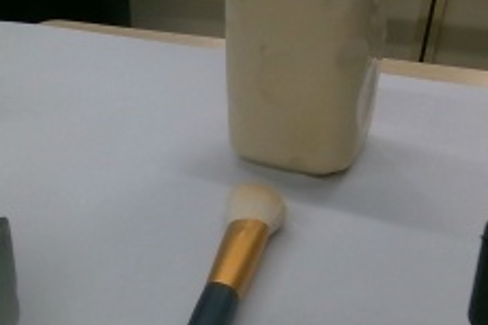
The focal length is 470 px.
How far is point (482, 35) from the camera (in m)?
1.303
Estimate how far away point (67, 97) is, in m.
0.422
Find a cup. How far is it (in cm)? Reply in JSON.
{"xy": [306, 7], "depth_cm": 23.2}
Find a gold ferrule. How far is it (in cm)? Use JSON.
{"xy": [246, 237], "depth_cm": 22.6}
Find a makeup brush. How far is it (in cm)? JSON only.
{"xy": [254, 201], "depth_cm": 24.3}
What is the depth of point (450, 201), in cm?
26.4
